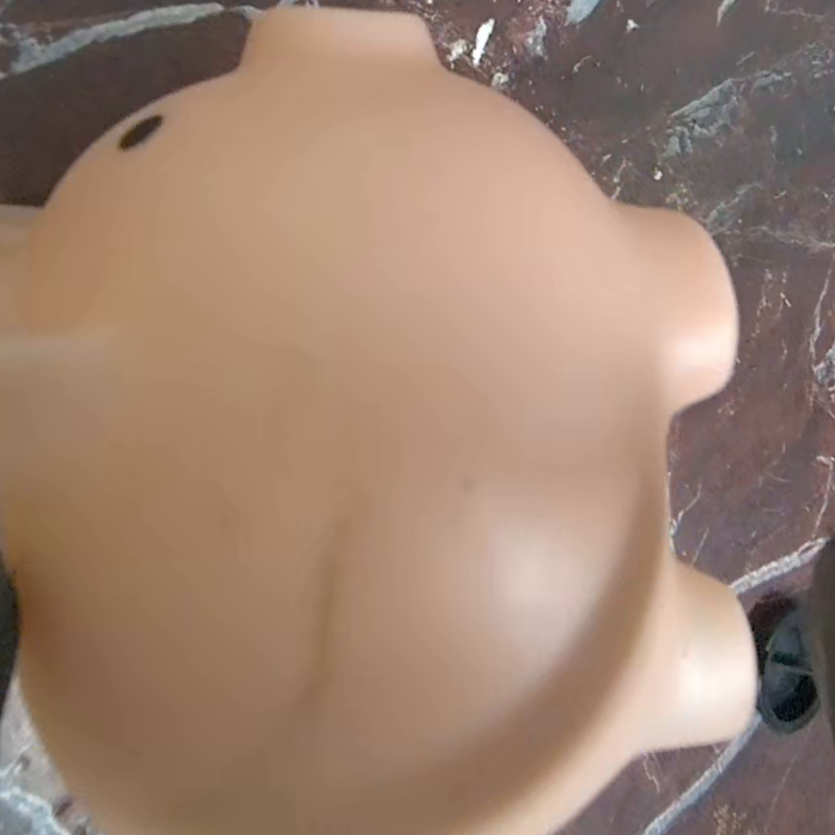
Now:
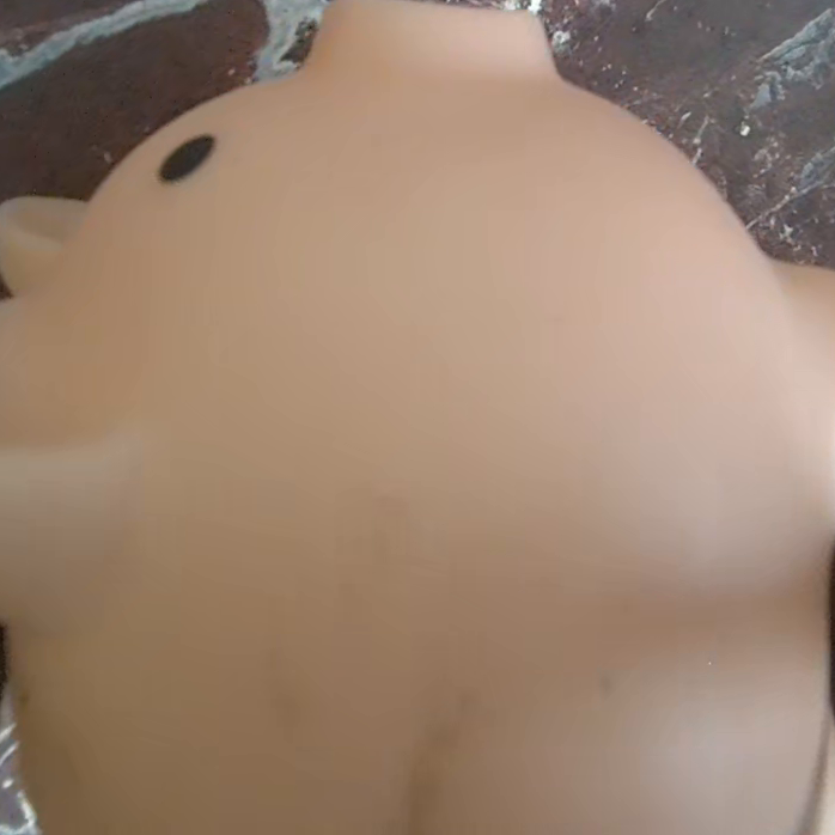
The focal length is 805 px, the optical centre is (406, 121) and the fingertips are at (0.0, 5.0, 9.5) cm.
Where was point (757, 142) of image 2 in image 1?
[668, 187]
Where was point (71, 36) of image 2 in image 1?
[90, 33]
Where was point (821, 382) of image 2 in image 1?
[648, 287]
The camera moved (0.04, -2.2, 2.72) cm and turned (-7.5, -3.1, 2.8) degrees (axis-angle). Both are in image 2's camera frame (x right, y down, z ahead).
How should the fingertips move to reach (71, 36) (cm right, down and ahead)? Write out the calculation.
In image 1: (90, 33)
Lens distortion: small
With the camera's turn undone = (90, 33) rotated by (7.5, 3.1, -2.8) degrees = (127, -58)
Parallax in y = -58 - 36 = -94 px
Pixels from centre = -58 - 121 = -179 px
Depth = (focal length · move down - pixels from centre · move ahead) / parallax = (805 · (-2.2) - (-179) · 2.72) / (-94) = (-1771 - (-486.88)) / (-94) = -1284.12 / (-94) = 13.7 cm
Right of the camera = (x - centre x) · depth / focal length = (71 - 406) · 13.7 / 805 = -5.7 cm
Down from the camera = (y - centre y) · depth / focal length = (36 - 121) · 13.7 / 805 = -1.4 cm
Offset = (right, down, depth) - fingertips = (-5.7, -1.4, 13.7) - (0.0, 5.0, 9.5) = (-5.7, -6.4, 4.2) cm
Between the fingers? no
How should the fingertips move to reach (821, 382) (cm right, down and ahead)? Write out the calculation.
In image 1: (648, 287)
Lens distortion: small
With the camera's turn undone = (648, 287) rotated by (7.5, 3.1, -2.8) degrees = (697, 168)
Parallax in y = 168 - 382 = -214 px
Pixels from centre = 168 - 121 = 47 px
Depth = (focal length · move down - pixels from centre · move ahead) / parallax = (805 · (-2.2) - 47 · 2.72) / (-214) = (-1771 - 127.84) / (-214) = -1898.84 / (-214) = 8.9 cm
Right of the camera ≈ 4.6 cm
Down from the camera ≈ 2.7 cm
Offset = (right, down, depth) - fingertips = (4.6, 2.7, 8.9) - (0.0, 5.0, 9.5) = (4.6, -2.3, -0.6) cm
Between the fingers? no
